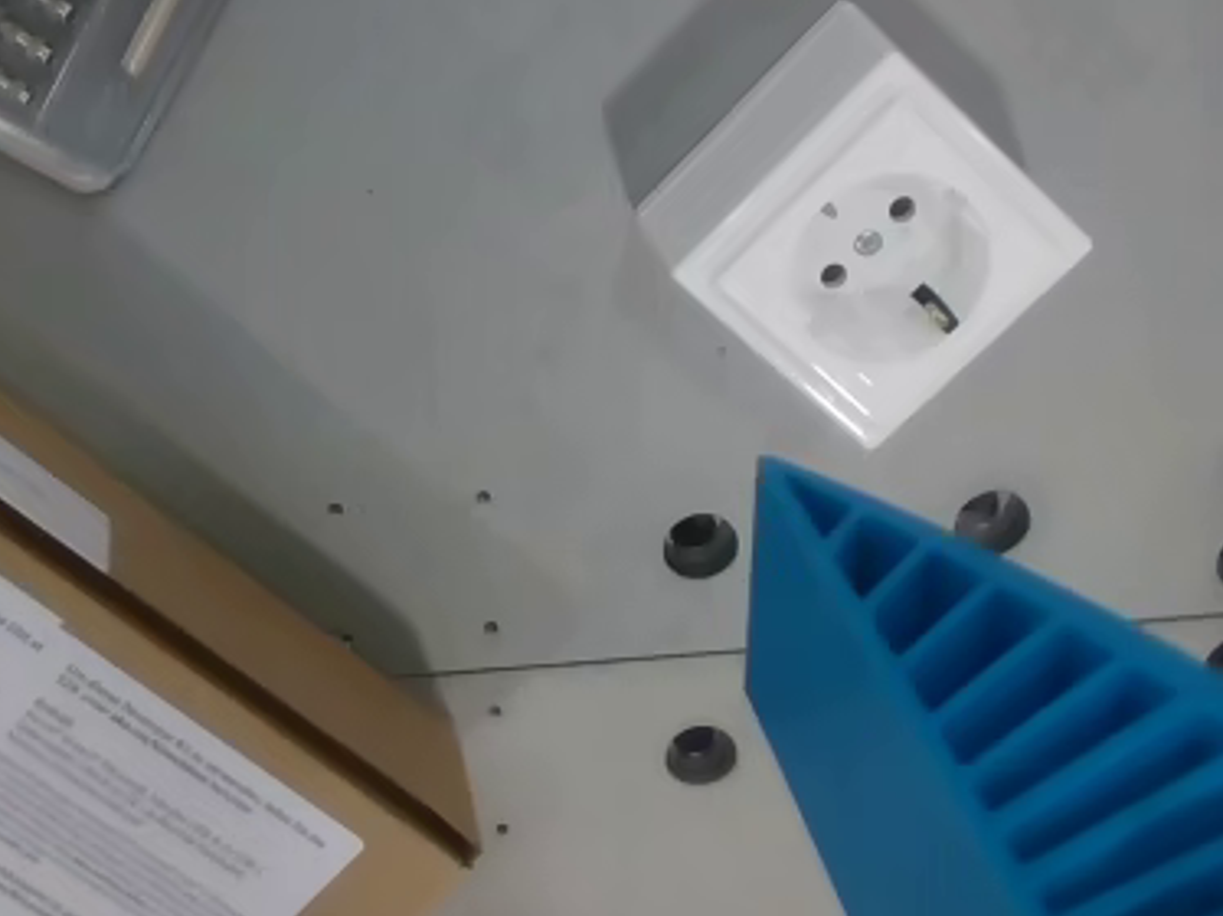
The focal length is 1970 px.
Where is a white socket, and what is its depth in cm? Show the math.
Location: (858, 233)
Edge pixels: (733, 110), (976, 353)
Apparent span = √((976 − 733)² + (353 − 110)²) = 344 px
True span ≈ 7.4 cm
Distance from the camera = focal length × true span ÷ apparent span = 1970 × 7.4 ÷ 344 = 42.4 cm
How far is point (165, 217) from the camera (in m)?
0.45
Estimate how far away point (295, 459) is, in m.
0.47
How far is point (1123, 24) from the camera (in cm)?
43.0
